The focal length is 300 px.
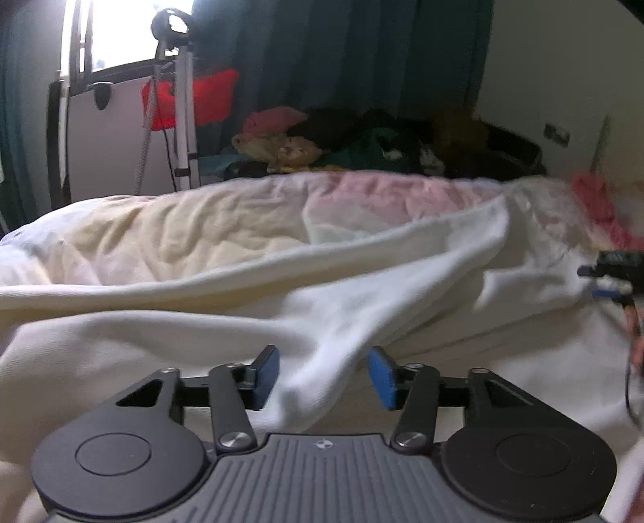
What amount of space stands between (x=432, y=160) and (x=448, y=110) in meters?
0.48

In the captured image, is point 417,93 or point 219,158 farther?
point 417,93

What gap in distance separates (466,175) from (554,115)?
73.4 cm

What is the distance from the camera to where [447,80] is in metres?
1.32

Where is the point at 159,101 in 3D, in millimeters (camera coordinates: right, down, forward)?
(-541, -571, 730)

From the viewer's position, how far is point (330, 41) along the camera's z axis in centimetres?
107.5

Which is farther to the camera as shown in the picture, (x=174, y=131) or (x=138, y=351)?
(x=174, y=131)

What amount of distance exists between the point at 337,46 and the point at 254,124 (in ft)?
1.92

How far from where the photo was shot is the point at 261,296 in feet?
0.80

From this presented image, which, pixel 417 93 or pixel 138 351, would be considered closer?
pixel 138 351

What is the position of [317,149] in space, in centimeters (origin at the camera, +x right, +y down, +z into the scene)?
(-3.2, -46.9, 101.9)

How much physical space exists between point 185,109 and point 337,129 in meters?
0.59

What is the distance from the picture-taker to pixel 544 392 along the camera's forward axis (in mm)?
219

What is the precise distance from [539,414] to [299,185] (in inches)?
16.61

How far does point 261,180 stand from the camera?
1.428 feet

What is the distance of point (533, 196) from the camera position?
653 mm

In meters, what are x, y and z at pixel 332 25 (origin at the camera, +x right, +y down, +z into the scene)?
(0.029, -1.179, 1.020)

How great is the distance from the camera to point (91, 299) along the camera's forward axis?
0.18 meters

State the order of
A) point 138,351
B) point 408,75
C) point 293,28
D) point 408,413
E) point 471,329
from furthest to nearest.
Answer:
point 408,75 → point 293,28 → point 471,329 → point 138,351 → point 408,413

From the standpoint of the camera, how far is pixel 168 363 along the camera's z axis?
182 millimetres

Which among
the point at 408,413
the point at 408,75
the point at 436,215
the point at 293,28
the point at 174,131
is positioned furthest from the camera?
the point at 408,75

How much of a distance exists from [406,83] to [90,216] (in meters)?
1.55

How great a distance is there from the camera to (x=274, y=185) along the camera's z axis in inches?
16.58
